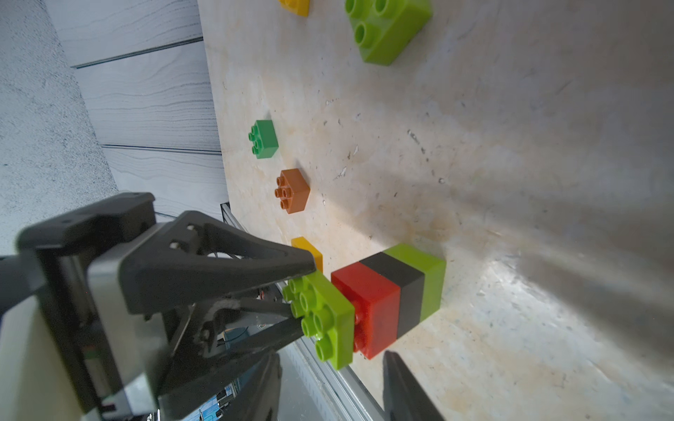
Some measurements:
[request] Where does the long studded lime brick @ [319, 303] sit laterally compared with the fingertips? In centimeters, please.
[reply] Left: 0.7 cm.
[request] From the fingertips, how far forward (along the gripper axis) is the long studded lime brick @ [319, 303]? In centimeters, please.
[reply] 2.2 cm.
